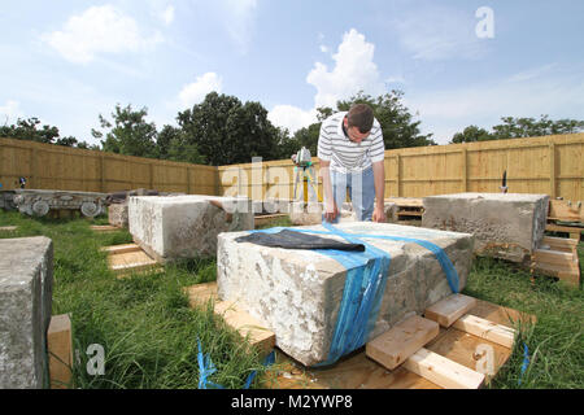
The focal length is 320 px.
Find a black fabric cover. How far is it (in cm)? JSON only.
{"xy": [296, 241], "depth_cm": 140.4}
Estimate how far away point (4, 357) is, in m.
0.74
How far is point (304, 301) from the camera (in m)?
1.12
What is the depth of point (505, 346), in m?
1.28
